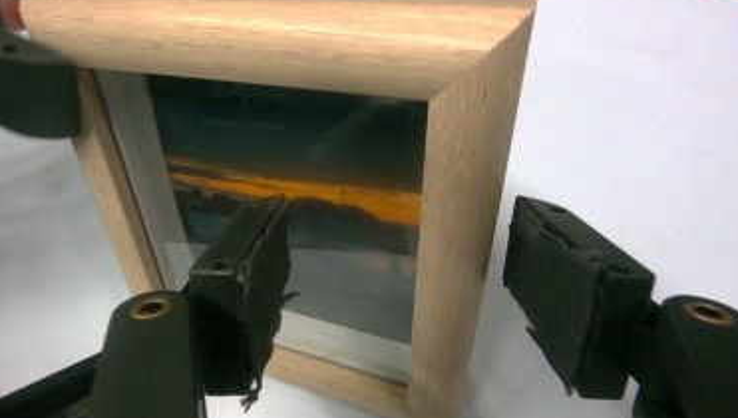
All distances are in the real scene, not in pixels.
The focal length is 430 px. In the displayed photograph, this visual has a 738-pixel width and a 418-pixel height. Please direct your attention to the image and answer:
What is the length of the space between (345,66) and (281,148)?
3.0cm

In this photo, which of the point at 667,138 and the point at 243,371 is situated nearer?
the point at 243,371

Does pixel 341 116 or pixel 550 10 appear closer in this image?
pixel 341 116

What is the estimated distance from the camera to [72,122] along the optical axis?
0.091m

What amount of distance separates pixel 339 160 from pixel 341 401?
0.097 metres

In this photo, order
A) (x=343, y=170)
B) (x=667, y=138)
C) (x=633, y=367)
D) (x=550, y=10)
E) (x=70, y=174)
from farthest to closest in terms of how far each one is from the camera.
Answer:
(x=550, y=10) → (x=70, y=174) → (x=667, y=138) → (x=343, y=170) → (x=633, y=367)

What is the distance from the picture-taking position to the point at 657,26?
252mm

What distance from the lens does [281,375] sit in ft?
0.505

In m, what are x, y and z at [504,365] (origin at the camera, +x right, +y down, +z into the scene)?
(0.047, 0.054, 0.152)

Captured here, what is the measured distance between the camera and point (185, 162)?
107 mm

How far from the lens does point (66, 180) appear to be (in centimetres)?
23.7

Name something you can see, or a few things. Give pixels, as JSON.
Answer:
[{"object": "orange band", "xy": [303, 184]}]

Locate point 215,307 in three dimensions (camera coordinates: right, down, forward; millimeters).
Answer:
(-24, 15, 66)

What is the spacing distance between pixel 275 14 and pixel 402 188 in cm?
4.0

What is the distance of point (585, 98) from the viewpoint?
0.736 ft

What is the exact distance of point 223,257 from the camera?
69 millimetres

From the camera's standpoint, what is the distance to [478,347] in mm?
156

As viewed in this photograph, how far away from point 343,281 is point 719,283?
0.468 feet
